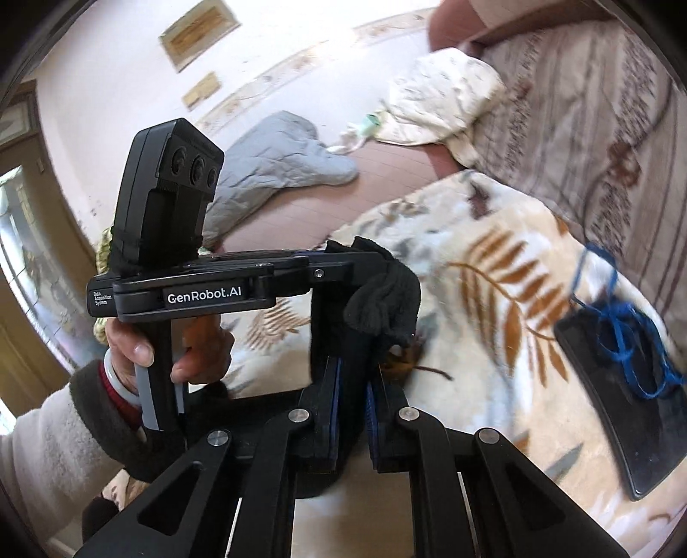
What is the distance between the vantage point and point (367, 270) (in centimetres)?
14.3

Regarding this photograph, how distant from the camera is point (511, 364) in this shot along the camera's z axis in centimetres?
15.2

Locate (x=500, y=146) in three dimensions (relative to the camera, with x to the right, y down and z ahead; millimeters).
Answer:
(286, -285, 386)

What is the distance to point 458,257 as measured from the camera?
225 mm

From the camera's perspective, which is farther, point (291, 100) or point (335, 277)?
point (291, 100)

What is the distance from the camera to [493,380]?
0.165 m

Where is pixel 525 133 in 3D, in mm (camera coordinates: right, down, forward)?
(284, -263, 298)

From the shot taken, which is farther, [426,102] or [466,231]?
[426,102]

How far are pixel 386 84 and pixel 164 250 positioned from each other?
2.996 ft

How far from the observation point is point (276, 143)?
56.3 cm

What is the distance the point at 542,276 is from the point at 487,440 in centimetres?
17.8

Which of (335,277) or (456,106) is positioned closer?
(335,277)

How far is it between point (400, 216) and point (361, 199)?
0.160m

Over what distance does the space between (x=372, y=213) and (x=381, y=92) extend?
1.669 ft

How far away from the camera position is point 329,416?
82 millimetres

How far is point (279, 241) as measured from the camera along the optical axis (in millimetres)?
695

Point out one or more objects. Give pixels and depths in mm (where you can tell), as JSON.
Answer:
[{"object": "grey quilted cloth", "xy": [275, 163], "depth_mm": 570}, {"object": "blanket", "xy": [493, 266], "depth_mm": 196}, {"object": "bare brown mattress", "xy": [386, 171], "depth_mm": 595}, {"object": "pants", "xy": [381, 300]}]

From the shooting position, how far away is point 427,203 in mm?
509
